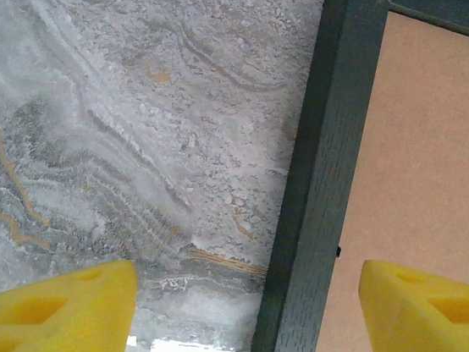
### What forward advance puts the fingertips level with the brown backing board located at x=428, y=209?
0.061 m

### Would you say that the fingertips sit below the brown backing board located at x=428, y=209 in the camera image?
yes

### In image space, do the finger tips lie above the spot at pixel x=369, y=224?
no

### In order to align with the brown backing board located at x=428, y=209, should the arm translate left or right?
right

